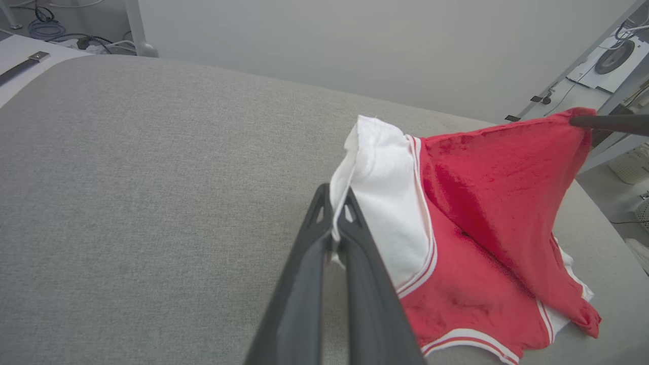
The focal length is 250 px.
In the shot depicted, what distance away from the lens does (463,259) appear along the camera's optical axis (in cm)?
27.1

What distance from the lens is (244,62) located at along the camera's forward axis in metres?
0.653

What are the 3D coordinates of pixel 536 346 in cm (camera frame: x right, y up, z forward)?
(24.9, -20.5, 27.4)

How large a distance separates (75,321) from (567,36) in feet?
3.529

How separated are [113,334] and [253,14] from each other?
0.622m

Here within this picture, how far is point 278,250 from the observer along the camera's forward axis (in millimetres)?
257

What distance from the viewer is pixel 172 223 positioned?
24.3cm

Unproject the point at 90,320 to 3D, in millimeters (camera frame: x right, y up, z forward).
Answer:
(-186, -117, 185)

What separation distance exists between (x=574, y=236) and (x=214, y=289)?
58.1cm

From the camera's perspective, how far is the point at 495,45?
647 millimetres

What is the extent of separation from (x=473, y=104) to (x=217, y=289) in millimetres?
887

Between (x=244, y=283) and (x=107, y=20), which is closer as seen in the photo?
(x=244, y=283)

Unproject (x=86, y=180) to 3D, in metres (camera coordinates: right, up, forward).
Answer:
(-0.244, -0.008, 0.244)

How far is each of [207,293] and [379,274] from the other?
0.210 m

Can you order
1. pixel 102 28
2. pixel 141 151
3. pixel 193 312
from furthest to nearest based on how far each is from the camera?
pixel 102 28 → pixel 141 151 → pixel 193 312

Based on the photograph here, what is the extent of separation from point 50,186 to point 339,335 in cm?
31.8

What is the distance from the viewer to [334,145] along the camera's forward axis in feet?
1.217

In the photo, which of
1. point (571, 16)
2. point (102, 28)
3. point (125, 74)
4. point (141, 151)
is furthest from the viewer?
point (102, 28)

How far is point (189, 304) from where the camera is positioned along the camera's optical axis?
210 millimetres

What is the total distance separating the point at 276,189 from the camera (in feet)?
0.972

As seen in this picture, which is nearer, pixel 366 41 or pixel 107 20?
pixel 366 41

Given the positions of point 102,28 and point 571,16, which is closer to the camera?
point 571,16

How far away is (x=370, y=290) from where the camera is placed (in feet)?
0.206
